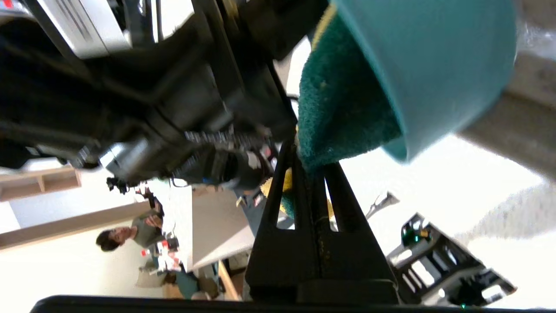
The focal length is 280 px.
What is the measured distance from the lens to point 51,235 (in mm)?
2913

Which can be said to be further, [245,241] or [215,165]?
[245,241]

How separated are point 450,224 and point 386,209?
0.856 m

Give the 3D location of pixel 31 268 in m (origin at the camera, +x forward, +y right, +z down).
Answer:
(2.822, -2.508, 1.124)

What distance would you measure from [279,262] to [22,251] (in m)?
3.844

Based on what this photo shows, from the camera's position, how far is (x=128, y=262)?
335.3 centimetres

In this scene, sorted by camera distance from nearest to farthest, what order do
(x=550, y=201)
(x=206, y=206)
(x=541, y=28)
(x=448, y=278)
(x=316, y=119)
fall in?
(x=316, y=119)
(x=550, y=201)
(x=541, y=28)
(x=448, y=278)
(x=206, y=206)

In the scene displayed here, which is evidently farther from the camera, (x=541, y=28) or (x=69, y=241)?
(x=69, y=241)

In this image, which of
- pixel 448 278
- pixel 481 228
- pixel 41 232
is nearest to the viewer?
pixel 481 228

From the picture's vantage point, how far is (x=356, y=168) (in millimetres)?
372

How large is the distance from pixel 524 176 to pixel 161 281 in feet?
13.525

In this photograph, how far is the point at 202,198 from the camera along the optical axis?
1.607 meters

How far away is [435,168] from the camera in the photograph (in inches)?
11.12

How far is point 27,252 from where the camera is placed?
2.803 metres

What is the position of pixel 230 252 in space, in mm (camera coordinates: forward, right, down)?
(1773, -304, 599)

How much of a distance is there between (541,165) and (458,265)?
80.2cm

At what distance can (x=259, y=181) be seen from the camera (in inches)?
22.65

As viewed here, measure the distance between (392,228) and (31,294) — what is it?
11.811 ft

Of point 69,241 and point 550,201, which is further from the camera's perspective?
point 69,241

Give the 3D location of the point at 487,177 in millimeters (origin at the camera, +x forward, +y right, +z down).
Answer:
(244, 186, 17)

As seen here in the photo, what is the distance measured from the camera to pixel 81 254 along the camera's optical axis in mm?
3056

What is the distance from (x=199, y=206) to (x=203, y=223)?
0.108m

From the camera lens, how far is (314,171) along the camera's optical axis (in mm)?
105
